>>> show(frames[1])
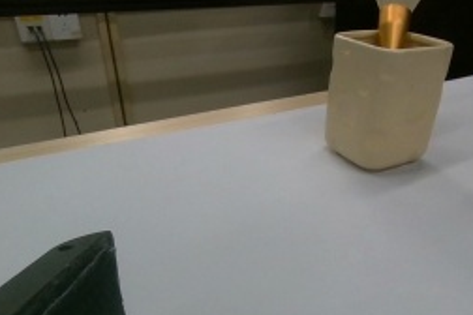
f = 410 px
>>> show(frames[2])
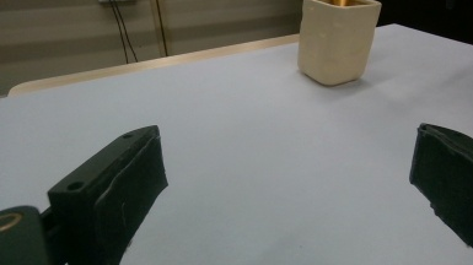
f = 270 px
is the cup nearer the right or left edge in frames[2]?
right
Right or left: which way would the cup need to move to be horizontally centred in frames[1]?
left
